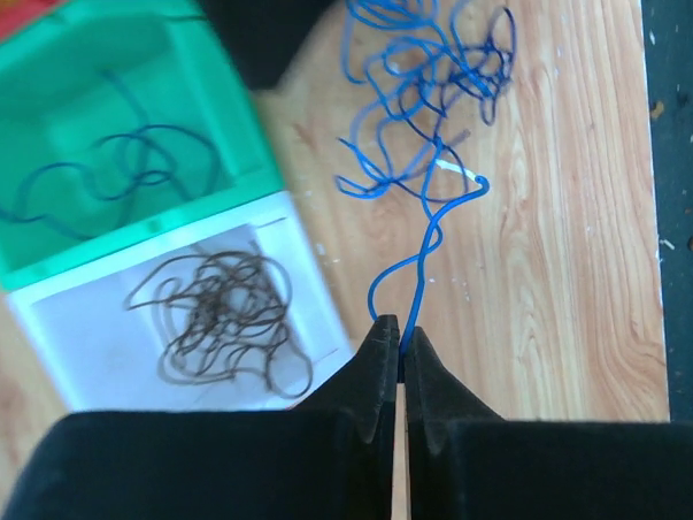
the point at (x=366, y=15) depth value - 29.5 centimetres
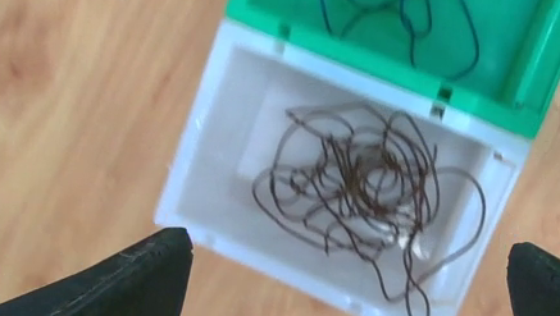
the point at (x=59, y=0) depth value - 42.1 centimetres
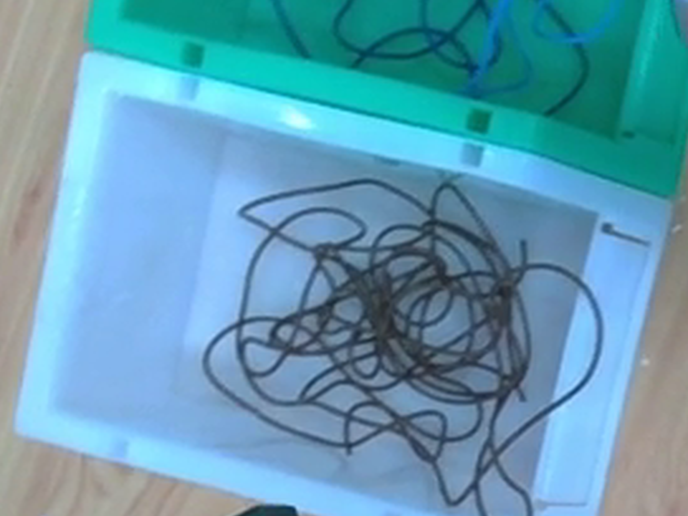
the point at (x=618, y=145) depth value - 33.3 centimetres
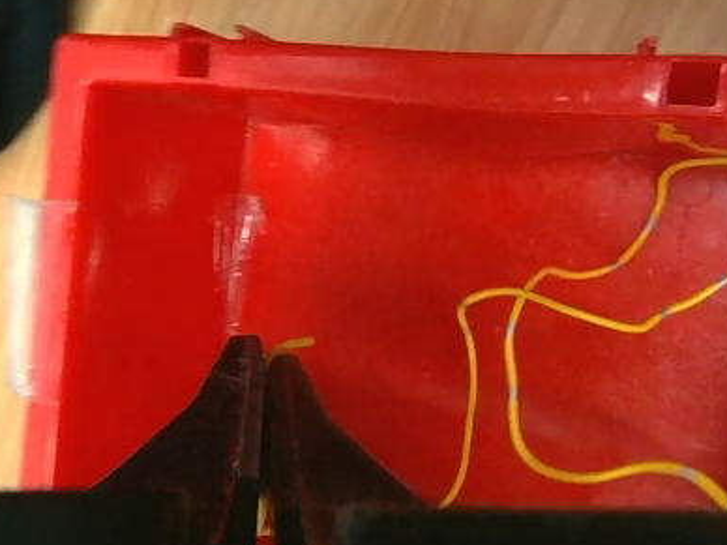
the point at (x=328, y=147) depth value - 22.7 centimetres
